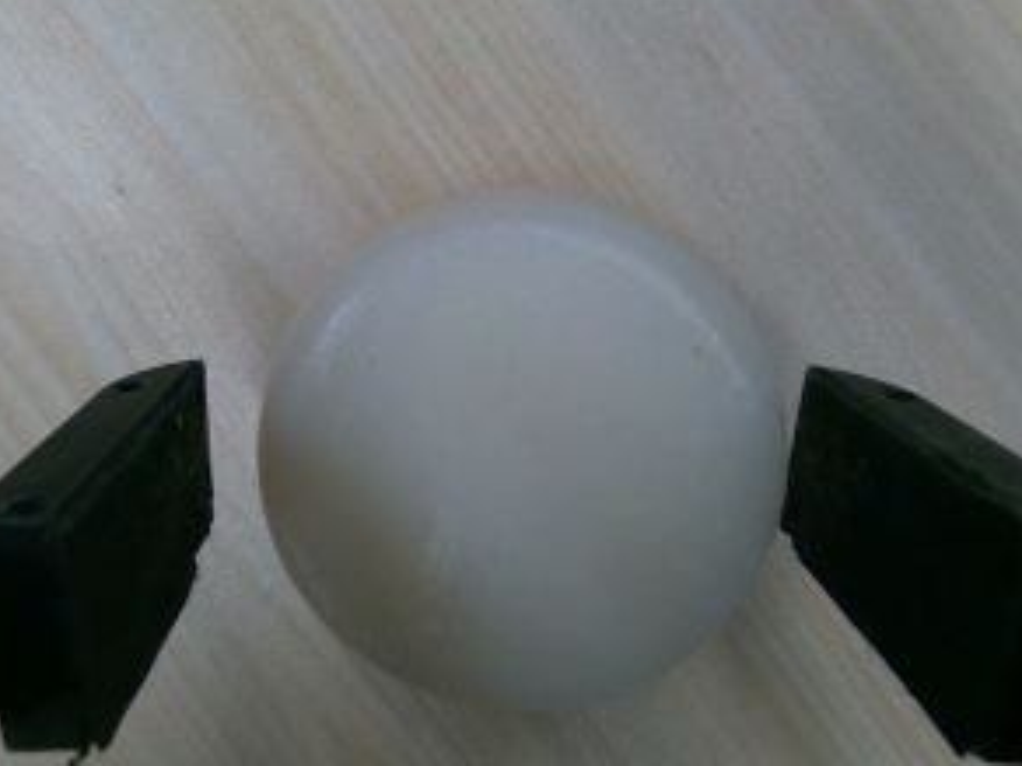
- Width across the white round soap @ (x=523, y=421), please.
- 6.3 cm.
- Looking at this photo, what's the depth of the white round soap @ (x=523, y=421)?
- 8.8 cm.
